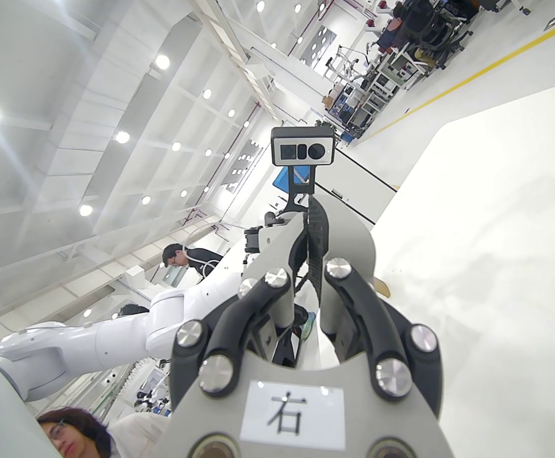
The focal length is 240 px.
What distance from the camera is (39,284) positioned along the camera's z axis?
365.8 cm

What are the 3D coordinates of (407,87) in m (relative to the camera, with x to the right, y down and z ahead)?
(2.666, -2.885, 4.457)

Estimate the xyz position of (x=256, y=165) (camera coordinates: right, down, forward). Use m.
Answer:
(-0.502, -1.614, 6.055)

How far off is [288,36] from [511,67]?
526.1 cm

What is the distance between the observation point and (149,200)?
493.7 cm

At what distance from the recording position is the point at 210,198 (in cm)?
634.0

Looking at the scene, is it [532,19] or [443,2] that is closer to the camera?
[532,19]

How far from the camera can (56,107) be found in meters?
2.459

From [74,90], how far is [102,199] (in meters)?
1.809

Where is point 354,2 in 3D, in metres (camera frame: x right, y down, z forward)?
(1.863, -5.508, 5.099)

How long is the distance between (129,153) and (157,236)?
2.616 m

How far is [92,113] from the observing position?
2.832 m

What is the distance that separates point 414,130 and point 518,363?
360.9 centimetres

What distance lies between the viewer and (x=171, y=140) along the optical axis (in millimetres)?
4406

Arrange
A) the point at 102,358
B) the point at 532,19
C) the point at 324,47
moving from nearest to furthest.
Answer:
the point at 102,358 → the point at 532,19 → the point at 324,47

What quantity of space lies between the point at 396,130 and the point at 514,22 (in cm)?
199.0

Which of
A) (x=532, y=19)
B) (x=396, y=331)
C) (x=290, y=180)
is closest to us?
(x=396, y=331)

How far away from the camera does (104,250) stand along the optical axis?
4597 mm

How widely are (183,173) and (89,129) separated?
2.471 m

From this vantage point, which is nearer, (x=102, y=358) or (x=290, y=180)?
(x=290, y=180)

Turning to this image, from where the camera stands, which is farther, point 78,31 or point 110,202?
point 110,202

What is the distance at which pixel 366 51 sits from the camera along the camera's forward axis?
5.050 metres

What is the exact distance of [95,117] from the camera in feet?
9.506
